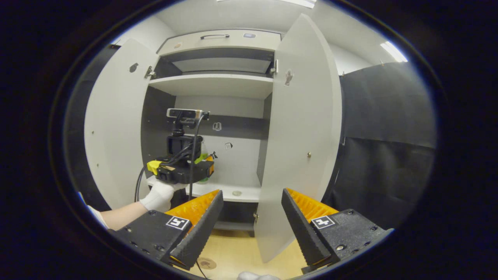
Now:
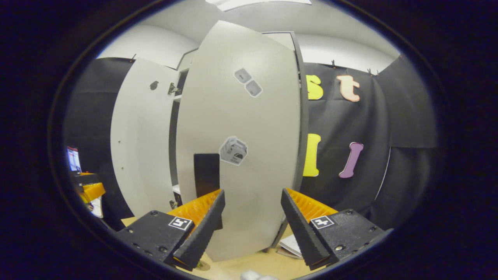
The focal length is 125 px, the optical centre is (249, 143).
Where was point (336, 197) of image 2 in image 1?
hidden
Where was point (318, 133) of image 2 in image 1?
hidden
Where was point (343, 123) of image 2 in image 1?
hidden
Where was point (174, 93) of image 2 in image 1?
[150, 77]
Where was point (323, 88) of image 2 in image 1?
hidden
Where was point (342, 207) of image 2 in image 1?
hidden
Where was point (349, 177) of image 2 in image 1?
hidden
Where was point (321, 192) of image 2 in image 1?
hidden
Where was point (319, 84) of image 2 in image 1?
hidden
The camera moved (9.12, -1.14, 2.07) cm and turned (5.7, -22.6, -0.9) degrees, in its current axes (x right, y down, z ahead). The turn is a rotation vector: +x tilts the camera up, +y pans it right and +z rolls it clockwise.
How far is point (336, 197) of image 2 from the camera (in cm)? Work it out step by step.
In image 1: hidden, so can't triangulate
Estimated depth ≈ 65.5 cm
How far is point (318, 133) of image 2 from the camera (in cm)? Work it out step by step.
In image 1: hidden, so can't triangulate
Estimated depth ≈ 70.4 cm
